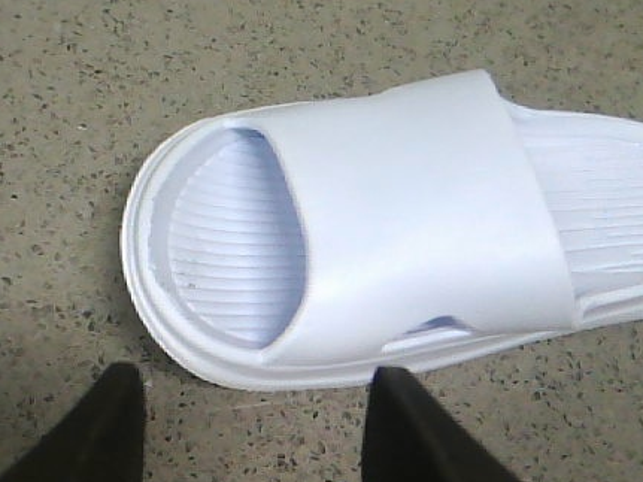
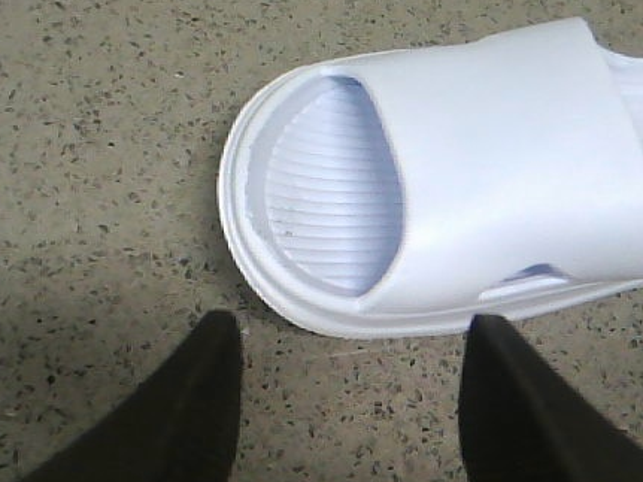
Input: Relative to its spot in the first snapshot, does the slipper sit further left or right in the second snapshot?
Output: Right.
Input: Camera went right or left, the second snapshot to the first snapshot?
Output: Right.
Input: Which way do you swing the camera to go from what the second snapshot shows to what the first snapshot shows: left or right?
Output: Right.
